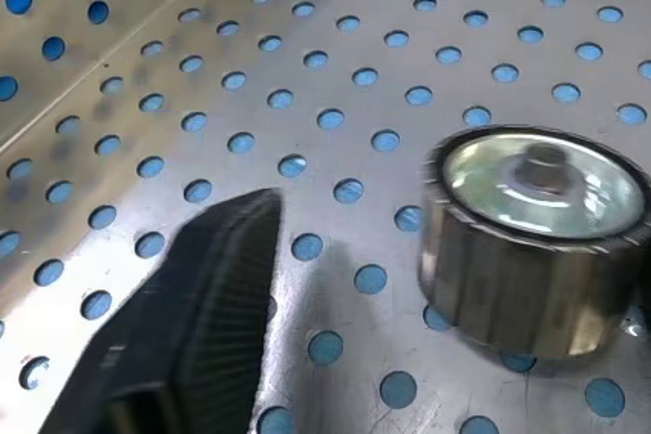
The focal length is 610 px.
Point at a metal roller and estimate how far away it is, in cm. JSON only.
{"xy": [543, 223], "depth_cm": 9.1}
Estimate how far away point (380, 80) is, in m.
0.151
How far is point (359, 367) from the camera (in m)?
0.103
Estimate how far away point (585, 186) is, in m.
0.096
